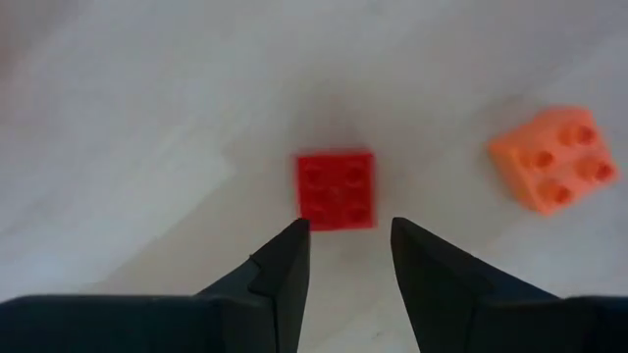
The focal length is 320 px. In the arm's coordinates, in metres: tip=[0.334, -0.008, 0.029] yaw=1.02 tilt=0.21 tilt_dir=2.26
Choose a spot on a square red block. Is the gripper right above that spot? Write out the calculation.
Square red block: pixel (335, 189)
Going straight down, the gripper lands at: (339, 222)
Error right in the picture ~ -0.002 m
Error up in the picture ~ 0.013 m
Picture right, in the arm's axes = (cos(yaw), sin(yaw)) = (cos(1.02), sin(1.02)) = (0.523, 0.852)
Picture up, in the arm's axes = (-sin(yaw), cos(yaw)) = (-0.852, 0.523)
Move = error right * picture right + error up * picture up = -0.002 * (0.523, 0.852) + 0.013 * (-0.852, 0.523) = (-0.012, 0.005) m
Goal = tip + move = (0.334, -0.008) + (-0.012, 0.005) = (0.322, -0.003) m
Distance to move = sqrt((-0.012)**2 + 0.005**2) = 0.013 m
Lined up (within 0.02 m)? 0.013 < 0.02, so yes
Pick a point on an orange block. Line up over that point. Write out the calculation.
Orange block: pixel (552, 169)
Going straight down, the gripper lands at: (339, 222)
Error right in the picture ~ 0.082 m
Error up in the picture ~ 0.021 m
Picture right, in the arm's axes = (cos(yaw), sin(yaw)) = (cos(1.02), sin(1.02)) = (0.523, 0.852)
Picture up, in the arm's axes = (-sin(yaw), cos(yaw)) = (-0.852, 0.523)
Move = error right * picture right + error up * picture up = 0.082 * (0.523, 0.852) + 0.021 * (-0.852, 0.523) = (0.025, 0.081) m
Goal = tip + move = (0.334, -0.008) + (0.025, 0.081) = (0.359, 0.073) m
Distance to move = sqrt(0.025**2 + 0.081**2) = 0.085 m
Lined up before moving (within 0.02 m)? 0.085 >= 0.02, so no
